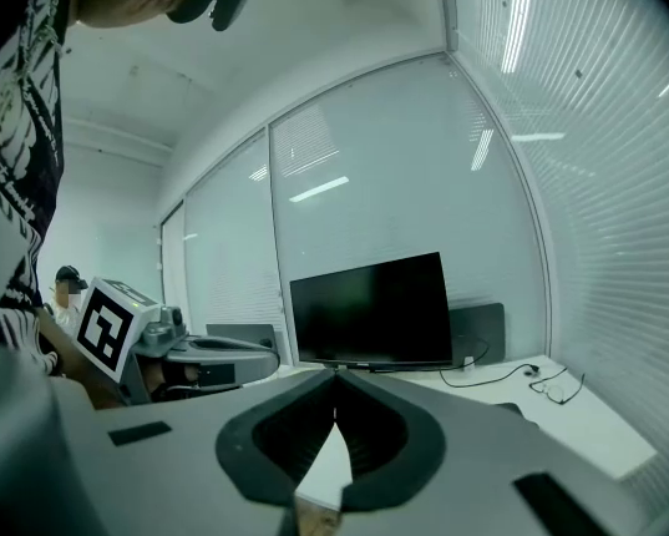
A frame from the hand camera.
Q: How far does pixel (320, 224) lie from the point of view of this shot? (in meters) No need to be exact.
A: 0.94 m
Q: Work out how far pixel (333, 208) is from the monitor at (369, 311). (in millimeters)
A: 533 mm
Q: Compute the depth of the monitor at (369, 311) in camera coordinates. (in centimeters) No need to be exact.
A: 64 cm
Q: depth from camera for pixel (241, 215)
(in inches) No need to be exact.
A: 48 in
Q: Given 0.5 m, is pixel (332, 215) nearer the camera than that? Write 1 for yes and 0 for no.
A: 0
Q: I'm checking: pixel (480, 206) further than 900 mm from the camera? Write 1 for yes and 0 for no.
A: 0
